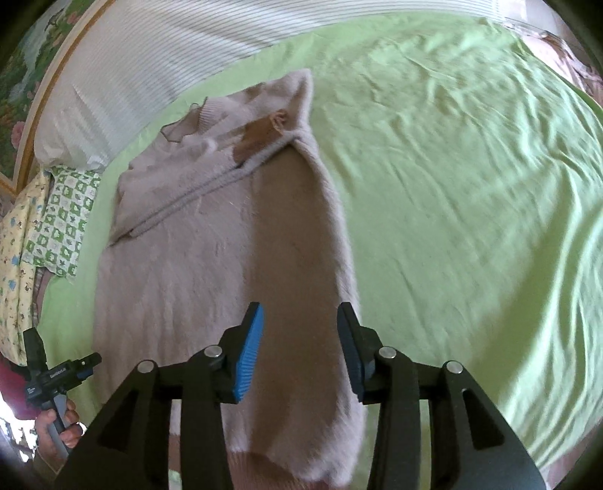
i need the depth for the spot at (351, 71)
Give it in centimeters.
24.6 cm
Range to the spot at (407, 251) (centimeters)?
14.7 cm
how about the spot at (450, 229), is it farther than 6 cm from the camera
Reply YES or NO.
YES
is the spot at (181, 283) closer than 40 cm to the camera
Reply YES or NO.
YES
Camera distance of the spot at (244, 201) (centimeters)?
24.4 cm
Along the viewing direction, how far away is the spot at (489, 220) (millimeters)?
125 mm
